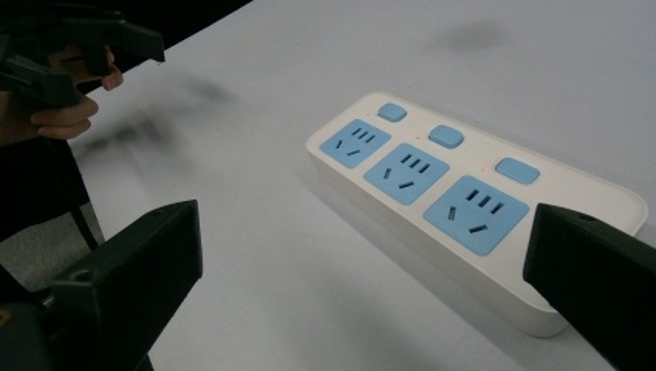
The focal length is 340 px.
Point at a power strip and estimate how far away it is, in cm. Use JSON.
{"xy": [464, 192], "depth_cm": 16.1}
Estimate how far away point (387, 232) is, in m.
0.19
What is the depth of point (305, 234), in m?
0.21
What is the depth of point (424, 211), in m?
0.16
